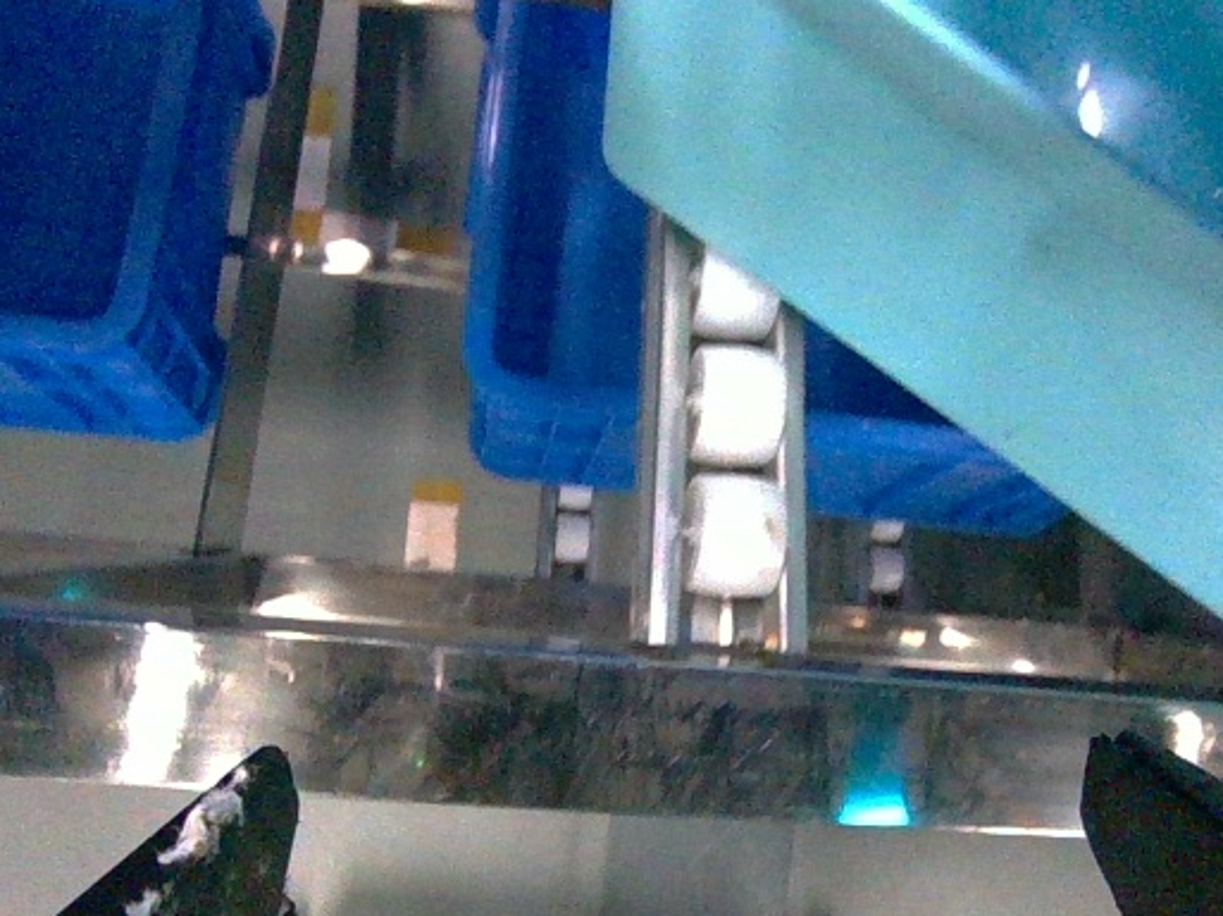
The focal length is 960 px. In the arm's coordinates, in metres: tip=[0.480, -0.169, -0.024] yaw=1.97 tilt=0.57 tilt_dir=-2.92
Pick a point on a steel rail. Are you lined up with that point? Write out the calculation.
Steel rail: pixel (549, 695)
Going straight down, the gripper lands at: (593, 670)
Offset right in the picture ≈ -0.010 m
Offset up in the picture ≈ -0.006 m
Picture right, in the arm's axes = (cos(yaw), sin(yaw)) = (cos(1.97), sin(1.97)) = (-0.389, 0.921)
Picture up, in the arm's axes = (-sin(yaw), cos(yaw)) = (-0.921, -0.389)
Move = offset right × picture right + offset up × picture up = -0.010 × (-0.389, 0.921) + (-0.006) × (-0.921, -0.389) = (0.009, -0.007) m
New position = tip + move = (0.480, -0.169) + (0.009, -0.007) = (0.489, -0.176) m
Length of the move = √(0.009² + (-0.007)²) = 0.011 m
Lined up (within 0.02 m)? 0.011 < 0.02, so yes
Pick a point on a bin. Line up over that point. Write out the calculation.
Bin: pixel (1026, 203)
Going straight down, the gripper lands at: (593, 670)
Offset right in the picture ≈ 0.075 m
Offset up in the picture ≈ 0.087 m
Picture right, in the arm's axes = (cos(yaw), sin(yaw)) = (cos(1.97), sin(1.97)) = (-0.389, 0.921)
Picture up, in the arm's axes = (-sin(yaw), cos(yaw)) = (-0.921, -0.389)
Move = offset right × picture right + offset up × picture up = 0.075 × (-0.389, 0.921) + 0.087 × (-0.921, -0.389) = (-0.109, 0.035) m
New position = tip + move = (0.480, -0.169) + (-0.109, 0.035) = (0.371, -0.134) m
Length of the move = √((-0.109)² + 0.035²) = 0.114 m
Lined up before moving (within 0.02 m)? 0.114 ≥ 0.02, so no
